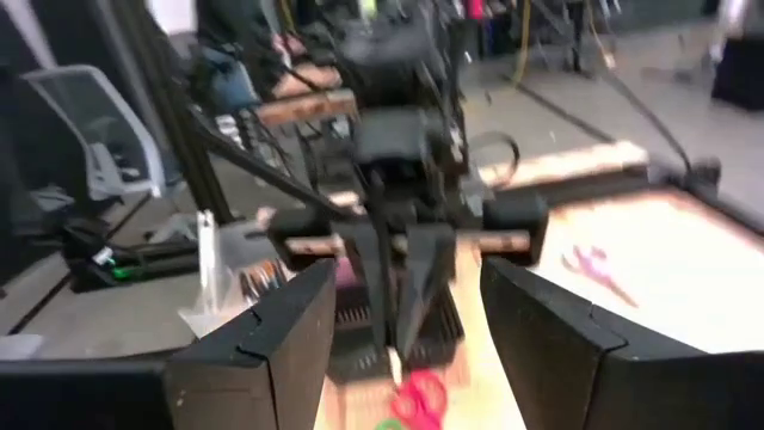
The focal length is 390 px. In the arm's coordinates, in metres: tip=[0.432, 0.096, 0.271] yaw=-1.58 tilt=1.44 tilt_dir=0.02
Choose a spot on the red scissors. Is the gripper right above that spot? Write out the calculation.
Red scissors: at (420, 401)
Going straight down, the gripper lands: below the picture
Gap right in the picture ≈ -0.032 m
Gap up in the picture ≈ 0.156 m
Picture right, in the arm's axes = (cos(yaw), sin(yaw)) = (cos(-1.58), sin(-1.58)) = (-0.009, -1.000)
Picture up, in the arm's axes = (-sin(yaw), cos(yaw)) = (1.000, -0.009)
Move = gap right × picture right + gap up × picture up = -0.032 × (-0.009, -1.000) + 0.156 × (1.000, -0.009) = (0.156, 0.031) m
Target = tip + move = (0.432, 0.096) + (0.156, 0.031) = (0.588, 0.127) m
Distance to move = √(0.156² + 0.031²) = 0.159 m
Lined up (within 0.02 m)? 0.159 ≥ 0.02, so no
